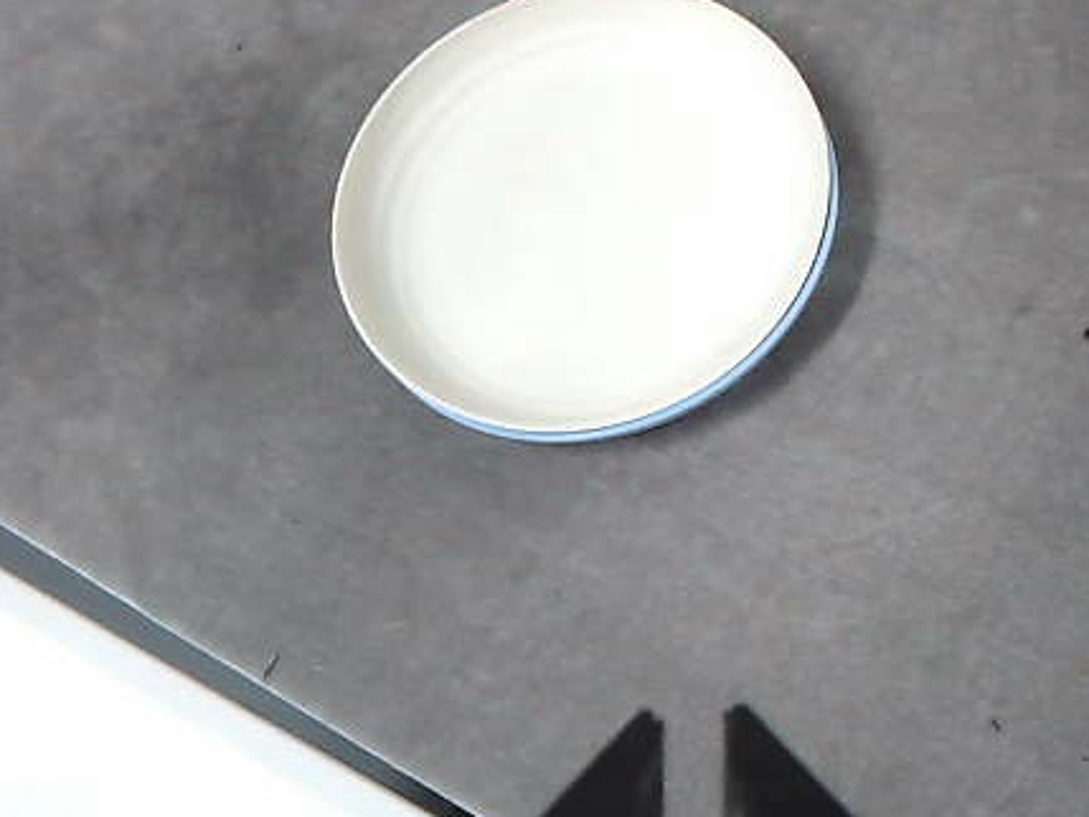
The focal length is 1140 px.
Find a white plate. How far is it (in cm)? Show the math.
Location: (585, 206)
Endpoints: (409, 388), (765, 33)
Apparent size = √((765 - 409)² + (388 - 33)²) = 503 px
Actual size ≈ 20.0 cm
Distance = focal length × actual size / apparent size = 1140 × 20.0 / 503 = 45.3 cm
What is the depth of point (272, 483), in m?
0.470
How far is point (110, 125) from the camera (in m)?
0.570
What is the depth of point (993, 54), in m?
0.476
